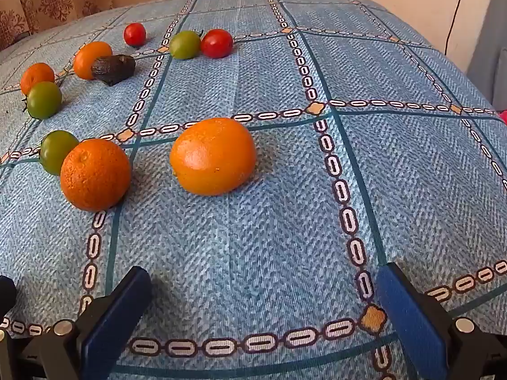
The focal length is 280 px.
Query: A caption banner slides in from one edge of the photo. From which edge, bottom or top, must it come to cover the smooth orange at (97, 49) before the green tomato at (59, 143)?
a: top
b: bottom
Result: a
Query: If a tool must reach the large orange at (212, 159) from the side not facing the green tomato at (59, 143), is that right or left, from the camera's view?
a: left
b: right
Result: b
Query: With zero at the image's left edge, would a horizontal ruler reading at the green tomato at (59, 143) exceed one at the large orange at (212, 159)?
a: yes
b: no
Result: b
Query: In a pixel editor, which arrow, right or left, would you hold to drag a marker placed on the red tomato at (217, 43) over to the smooth orange at (97, 49)?
a: left
b: right
Result: a
Query: Working up from the photo's lower edge, would the red tomato at (217, 43) be met sooner than the large orange at (212, 159)?
a: no
b: yes
Result: a
Query: Which side of the photo, bottom or top, should a crop start from so that the green tomato at (59, 143) disappears before the smooth orange at (97, 49)?
a: bottom
b: top
Result: a
